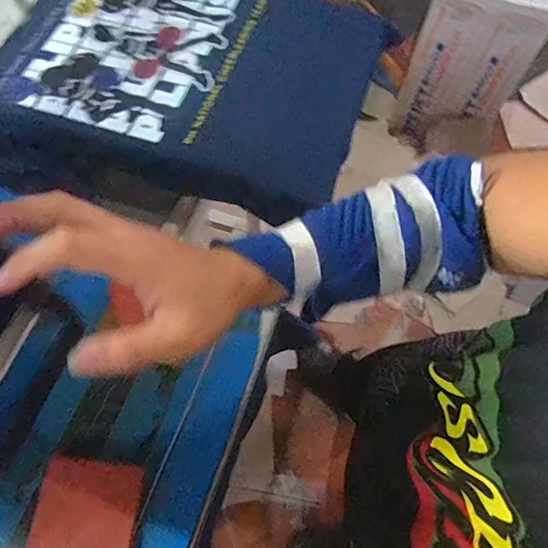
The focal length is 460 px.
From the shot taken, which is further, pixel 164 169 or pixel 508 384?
pixel 164 169

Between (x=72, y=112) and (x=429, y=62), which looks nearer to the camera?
(x=72, y=112)

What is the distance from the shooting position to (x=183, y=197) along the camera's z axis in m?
0.739

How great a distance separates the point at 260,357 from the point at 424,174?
25.4cm

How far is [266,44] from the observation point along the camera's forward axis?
746mm

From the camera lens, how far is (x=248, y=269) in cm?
31.1

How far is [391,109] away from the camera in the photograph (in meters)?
1.719

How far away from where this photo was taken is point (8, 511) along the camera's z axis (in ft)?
1.412

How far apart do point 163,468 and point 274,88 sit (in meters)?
0.577

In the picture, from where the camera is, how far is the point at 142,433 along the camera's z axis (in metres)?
0.462

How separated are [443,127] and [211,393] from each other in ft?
4.861

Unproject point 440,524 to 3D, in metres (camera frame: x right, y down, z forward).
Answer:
(0.107, 0.162, 0.304)

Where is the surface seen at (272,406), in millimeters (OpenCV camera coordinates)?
(-6, 398, 1392)

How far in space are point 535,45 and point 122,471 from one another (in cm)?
147.7

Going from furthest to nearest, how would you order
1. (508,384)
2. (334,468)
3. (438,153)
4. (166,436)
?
(438,153), (334,468), (166,436), (508,384)

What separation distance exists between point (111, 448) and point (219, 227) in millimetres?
394

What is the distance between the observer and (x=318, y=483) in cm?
132.8

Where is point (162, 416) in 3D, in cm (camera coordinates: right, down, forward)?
(-11.5, 14.7, 47.1)

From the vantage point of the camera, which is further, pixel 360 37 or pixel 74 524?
pixel 360 37

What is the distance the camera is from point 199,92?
0.727 metres

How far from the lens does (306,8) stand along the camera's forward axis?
2.579 feet

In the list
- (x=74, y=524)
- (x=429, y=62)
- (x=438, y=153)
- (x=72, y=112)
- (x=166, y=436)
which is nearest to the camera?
(x=74, y=524)

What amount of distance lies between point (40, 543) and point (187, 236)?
1.537 ft
